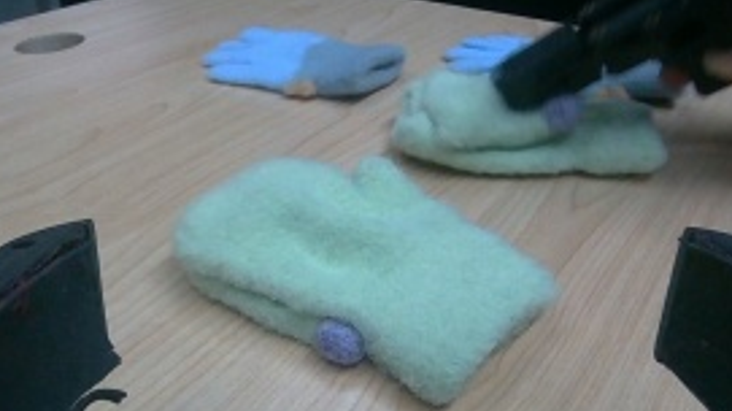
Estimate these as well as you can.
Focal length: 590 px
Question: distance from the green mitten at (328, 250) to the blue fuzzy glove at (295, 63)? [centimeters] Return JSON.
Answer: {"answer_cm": 19.5}

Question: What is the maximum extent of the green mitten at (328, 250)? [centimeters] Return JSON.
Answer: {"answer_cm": 10.6}

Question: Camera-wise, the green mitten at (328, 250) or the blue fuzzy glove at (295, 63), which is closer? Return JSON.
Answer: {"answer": "green mitten"}

